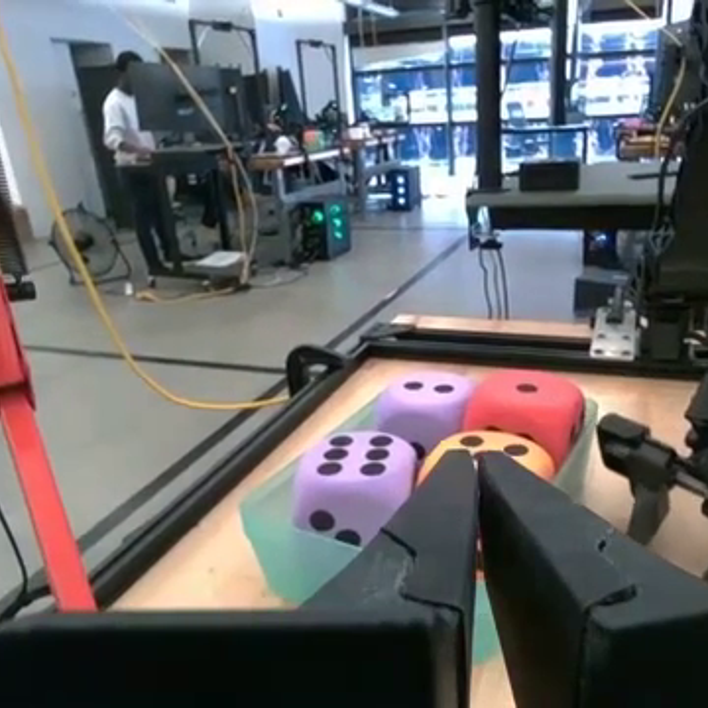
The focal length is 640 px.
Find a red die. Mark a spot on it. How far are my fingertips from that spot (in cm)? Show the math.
Where the fingertips would meet: pixel (473, 471), depth ≈ 11.0 cm
Red die: pixel (524, 404), depth ≈ 45.1 cm
Ahead = object depth - fingertip depth = 45.1 - 11.0 = 34.1 cm
Right of the fingertips ≈ 6.8 cm
Down from the fingertips ≈ 1.2 cm
Straight-line distance = √(ahead² + right² + down²) = √(34.1² + 6.8² + 1.2²) = 34.8 cm
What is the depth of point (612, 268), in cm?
355.1
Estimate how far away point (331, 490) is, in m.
0.402
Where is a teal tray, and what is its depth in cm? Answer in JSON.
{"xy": [301, 557], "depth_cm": 39.1}
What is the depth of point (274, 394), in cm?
275.2
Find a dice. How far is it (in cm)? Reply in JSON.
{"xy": [354, 472], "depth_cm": 41.0}
